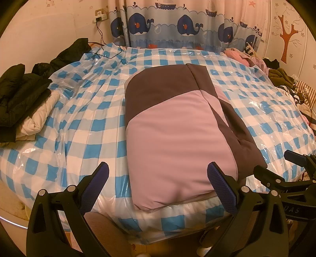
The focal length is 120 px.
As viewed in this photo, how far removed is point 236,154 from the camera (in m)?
0.161

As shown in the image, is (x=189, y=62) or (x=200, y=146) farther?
(x=189, y=62)

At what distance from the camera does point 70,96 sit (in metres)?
0.516

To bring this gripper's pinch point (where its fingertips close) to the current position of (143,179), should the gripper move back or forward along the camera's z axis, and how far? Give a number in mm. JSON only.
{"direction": "forward", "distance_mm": 57}

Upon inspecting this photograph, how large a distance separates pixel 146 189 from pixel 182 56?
2.986 ft

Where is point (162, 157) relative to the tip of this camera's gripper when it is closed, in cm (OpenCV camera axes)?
(1.0, 1.0, 6.0)

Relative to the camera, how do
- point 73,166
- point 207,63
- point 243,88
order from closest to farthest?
point 73,166 → point 243,88 → point 207,63

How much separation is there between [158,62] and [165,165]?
2.533 feet

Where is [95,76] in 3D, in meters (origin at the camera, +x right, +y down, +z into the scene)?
(-0.375, -0.316, 0.620)

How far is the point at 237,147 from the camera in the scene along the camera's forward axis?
17.0 centimetres

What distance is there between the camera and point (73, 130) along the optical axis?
37.5 cm

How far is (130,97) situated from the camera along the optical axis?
0.309m

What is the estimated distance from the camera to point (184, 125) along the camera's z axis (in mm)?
206

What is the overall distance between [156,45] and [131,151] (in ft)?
3.605

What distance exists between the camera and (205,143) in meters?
0.182

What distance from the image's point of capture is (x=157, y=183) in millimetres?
176

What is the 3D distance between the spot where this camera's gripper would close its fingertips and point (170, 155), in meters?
0.062

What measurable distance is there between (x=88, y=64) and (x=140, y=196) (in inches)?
30.87

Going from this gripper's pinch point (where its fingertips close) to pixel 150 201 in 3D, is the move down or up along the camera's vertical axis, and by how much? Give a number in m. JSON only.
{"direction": "down", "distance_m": 0.083}

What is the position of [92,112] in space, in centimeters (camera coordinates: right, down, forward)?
(-26.9, -7.1, 45.6)

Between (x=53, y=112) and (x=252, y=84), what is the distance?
1251mm

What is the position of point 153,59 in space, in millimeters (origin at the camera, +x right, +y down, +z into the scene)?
(-28, -490, 767)

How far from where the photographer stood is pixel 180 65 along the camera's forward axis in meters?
0.284

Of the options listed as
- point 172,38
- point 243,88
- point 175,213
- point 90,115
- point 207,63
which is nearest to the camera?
point 175,213

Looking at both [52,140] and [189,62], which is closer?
[52,140]

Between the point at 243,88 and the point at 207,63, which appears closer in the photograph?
the point at 243,88

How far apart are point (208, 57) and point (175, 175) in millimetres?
925
